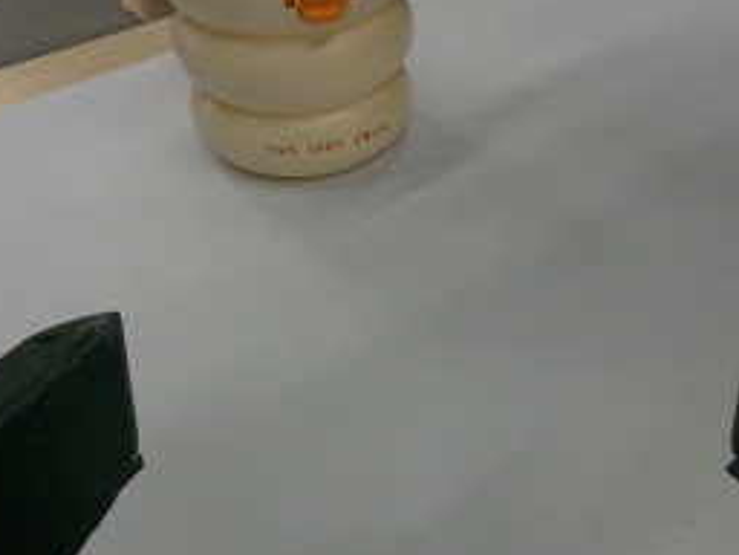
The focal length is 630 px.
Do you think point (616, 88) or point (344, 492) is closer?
point (344, 492)

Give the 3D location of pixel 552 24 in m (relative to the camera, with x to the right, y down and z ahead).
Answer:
(0.118, -0.162, 0.401)

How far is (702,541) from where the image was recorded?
0.555ft

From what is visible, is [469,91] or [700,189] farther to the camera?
[469,91]

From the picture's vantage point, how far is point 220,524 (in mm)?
176

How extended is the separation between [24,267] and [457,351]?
0.568ft

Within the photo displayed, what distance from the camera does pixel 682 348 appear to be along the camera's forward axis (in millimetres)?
217

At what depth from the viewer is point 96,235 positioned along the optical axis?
263 millimetres

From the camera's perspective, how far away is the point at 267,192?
28.2 centimetres

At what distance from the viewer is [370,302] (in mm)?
234

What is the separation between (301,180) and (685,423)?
184 mm

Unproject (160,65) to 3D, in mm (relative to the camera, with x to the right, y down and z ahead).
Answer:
(-120, -122, 364)

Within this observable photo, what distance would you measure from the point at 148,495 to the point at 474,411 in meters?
0.102

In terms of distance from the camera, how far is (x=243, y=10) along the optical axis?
22.5cm

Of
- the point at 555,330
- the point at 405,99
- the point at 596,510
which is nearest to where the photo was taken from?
the point at 596,510

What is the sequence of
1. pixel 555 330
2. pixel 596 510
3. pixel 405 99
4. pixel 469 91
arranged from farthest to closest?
1. pixel 469 91
2. pixel 405 99
3. pixel 555 330
4. pixel 596 510

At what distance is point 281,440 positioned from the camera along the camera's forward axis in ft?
0.637

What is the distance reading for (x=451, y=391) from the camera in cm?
20.6

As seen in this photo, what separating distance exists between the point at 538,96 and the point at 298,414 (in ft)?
0.743

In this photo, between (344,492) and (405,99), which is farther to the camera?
(405,99)

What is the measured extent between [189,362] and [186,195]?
95mm

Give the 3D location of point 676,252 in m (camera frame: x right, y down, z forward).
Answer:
(0.125, -0.010, 0.251)

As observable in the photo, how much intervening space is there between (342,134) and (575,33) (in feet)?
0.694
